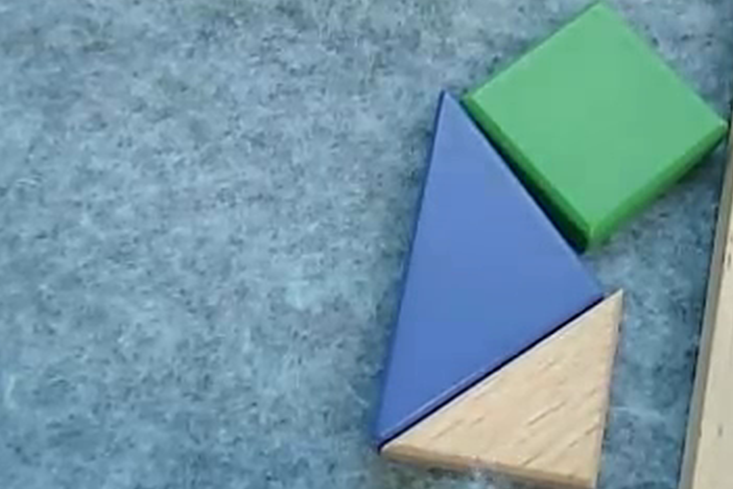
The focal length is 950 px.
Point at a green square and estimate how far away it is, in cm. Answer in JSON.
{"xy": [594, 115], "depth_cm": 16.1}
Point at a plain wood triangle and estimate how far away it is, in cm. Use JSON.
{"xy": [527, 416], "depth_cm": 14.6}
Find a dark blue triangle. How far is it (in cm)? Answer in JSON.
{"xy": [475, 272], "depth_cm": 15.2}
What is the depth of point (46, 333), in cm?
14.7
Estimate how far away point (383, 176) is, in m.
0.16
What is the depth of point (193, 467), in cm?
14.4
